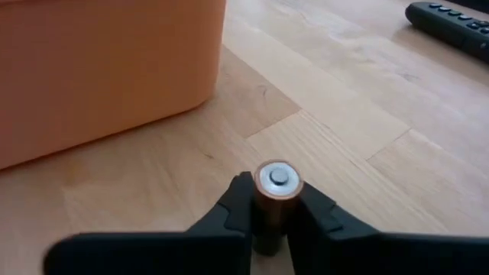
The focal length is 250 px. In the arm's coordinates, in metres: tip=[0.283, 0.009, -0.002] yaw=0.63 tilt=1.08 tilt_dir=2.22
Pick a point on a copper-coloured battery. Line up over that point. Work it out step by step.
Copper-coloured battery: pixel (276, 182)
Spot straight below the gripper: (268, 197)
Gap right in the image ≈ 0.000 m
Gap up in the image ≈ -0.017 m, ignoring height (the point only appears above the landing spot because of the viewpoint)
Image right, in the arm's axes = (cos(yaw), sin(yaw)) = (cos(0.63), sin(0.63)) = (0.808, 0.589)
Image up, in the arm's axes = (-sin(yaw), cos(yaw)) = (-0.589, 0.808)
Move = gap right × image right + gap up × image up = 0.000 × (0.808, 0.589) + (-0.017) × (-0.589, 0.808) = (0.010, -0.014) m
Goal = tip + move = (0.283, 0.009) + (0.010, -0.014) = (0.293, -0.005) m
Length of the move = √(0.010² + (-0.014)²) = 0.017 m
Lined up before the move (within 0.02 m)? 0.017 < 0.02, so yes
